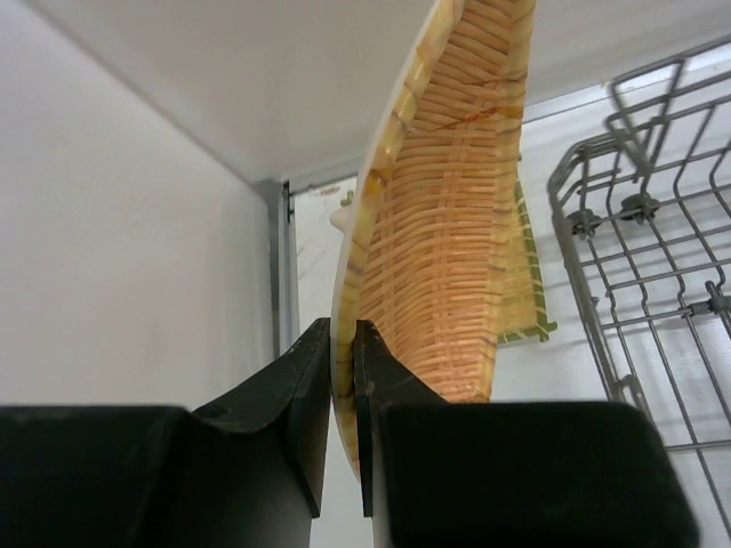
Prompt: Is the surface at (640, 42) more in the foreground than the surface at (40, 123)?
Response: nope

Prompt: Is the surface at (191, 202) more in the foreground than the surface at (552, 355)?
Response: nope

Prompt: Is the surface at (160, 101) more in the foreground than the surface at (586, 391)?
Response: nope

